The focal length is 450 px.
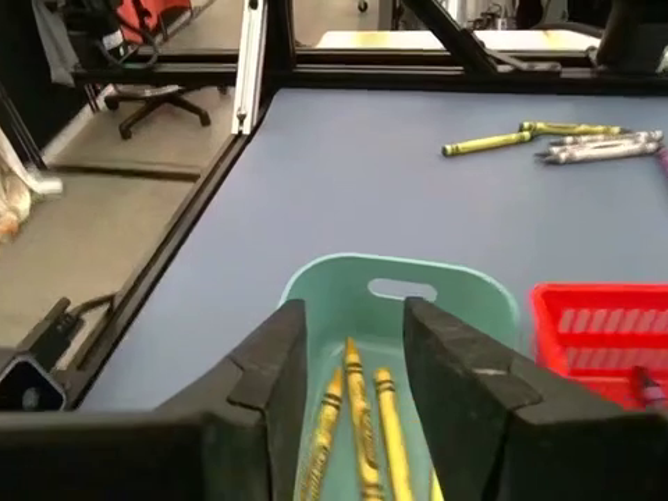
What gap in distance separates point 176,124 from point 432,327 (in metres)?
2.304

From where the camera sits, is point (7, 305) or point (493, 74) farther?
point (7, 305)

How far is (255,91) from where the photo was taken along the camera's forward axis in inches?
17.72

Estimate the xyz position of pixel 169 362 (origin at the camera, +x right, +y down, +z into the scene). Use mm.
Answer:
(-95, 64, 256)

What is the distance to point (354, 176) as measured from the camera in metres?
0.381

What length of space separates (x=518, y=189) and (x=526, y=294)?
0.108 meters

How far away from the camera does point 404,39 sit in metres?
0.551

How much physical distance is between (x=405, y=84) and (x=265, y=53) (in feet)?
0.509

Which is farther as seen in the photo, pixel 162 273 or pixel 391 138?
pixel 391 138

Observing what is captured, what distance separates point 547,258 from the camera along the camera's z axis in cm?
29.9

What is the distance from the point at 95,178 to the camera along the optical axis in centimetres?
185.6

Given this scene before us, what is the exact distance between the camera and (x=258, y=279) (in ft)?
0.985

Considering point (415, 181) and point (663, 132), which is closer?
point (415, 181)

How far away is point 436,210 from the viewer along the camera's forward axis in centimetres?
34.2

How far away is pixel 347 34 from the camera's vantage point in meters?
0.617

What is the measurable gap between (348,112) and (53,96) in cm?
219.7

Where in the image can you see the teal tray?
(402, 301)

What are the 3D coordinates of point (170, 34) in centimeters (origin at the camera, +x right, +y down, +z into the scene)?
(-113.7, -150.4, 308.3)
